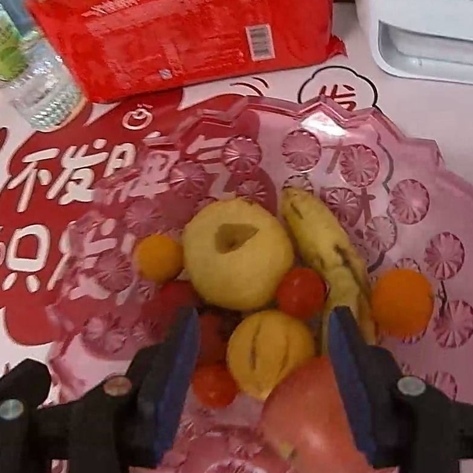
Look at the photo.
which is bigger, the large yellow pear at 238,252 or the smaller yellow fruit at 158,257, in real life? the large yellow pear
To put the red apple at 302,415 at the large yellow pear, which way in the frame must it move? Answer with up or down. up
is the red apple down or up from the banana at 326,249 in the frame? down
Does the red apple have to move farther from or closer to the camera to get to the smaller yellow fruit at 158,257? farther
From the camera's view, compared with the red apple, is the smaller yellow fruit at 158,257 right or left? left
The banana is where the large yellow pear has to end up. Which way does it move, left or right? right
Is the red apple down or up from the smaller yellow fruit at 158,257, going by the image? down
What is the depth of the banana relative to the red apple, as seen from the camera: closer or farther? farther
